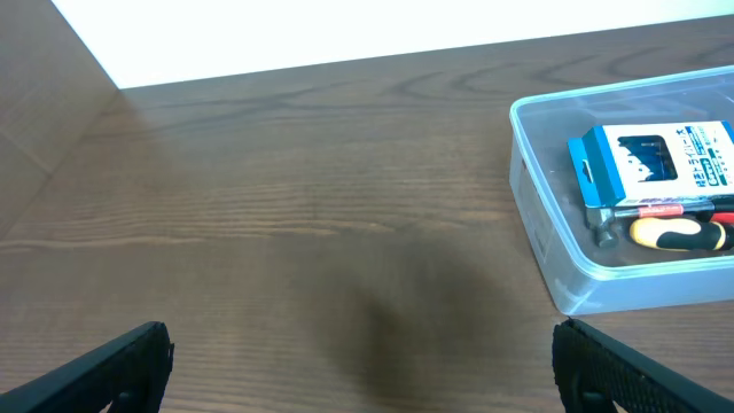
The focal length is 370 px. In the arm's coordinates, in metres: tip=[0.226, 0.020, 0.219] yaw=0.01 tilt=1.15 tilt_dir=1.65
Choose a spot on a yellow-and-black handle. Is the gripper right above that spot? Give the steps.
Yellow-and-black handle: pixel (679, 234)
Going straight down, the gripper lands: below the picture
Offset right in the picture: about 0.234 m
Offset up in the picture: about 0.147 m
Picture right, in the arm's axes = (cos(yaw), sin(yaw)) = (cos(0.01), sin(0.01)) = (1.000, 0.010)
Picture up, in the arm's axes = (-sin(yaw), cos(yaw)) = (-0.010, 1.000)
Move = offset right * picture right + offset up * picture up = 0.234 * (1.000, 0.010) + 0.147 * (-0.010, 1.000) = (0.233, 0.149) m
New position = tip + move = (0.226, 0.020) + (0.233, 0.149) = (0.459, 0.169) m
Distance to move = sqrt(0.233^2 + 0.149^2) = 0.277 m
Lined up (within 0.02 m)? 0.277 >= 0.02, so no
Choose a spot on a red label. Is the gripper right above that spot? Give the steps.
Red label: pixel (661, 210)
Going straight down, the gripper lands: below the picture
Offset right in the picture: about 0.234 m
Offset up in the picture: about 0.175 m
Picture right, in the arm's axes = (cos(yaw), sin(yaw)) = (cos(0.01), sin(0.01)) = (1.000, 0.010)
Picture up, in the arm's axes = (-sin(yaw), cos(yaw)) = (-0.010, 1.000)
Move = offset right * picture right + offset up * picture up = 0.234 * (1.000, 0.010) + 0.175 * (-0.010, 1.000) = (0.232, 0.177) m
New position = tip + move = (0.226, 0.020) + (0.232, 0.177) = (0.458, 0.197) m
Distance to move = sqrt(0.232^2 + 0.177^2) = 0.292 m
Lined up (within 0.02 m)? 0.292 >= 0.02, so no
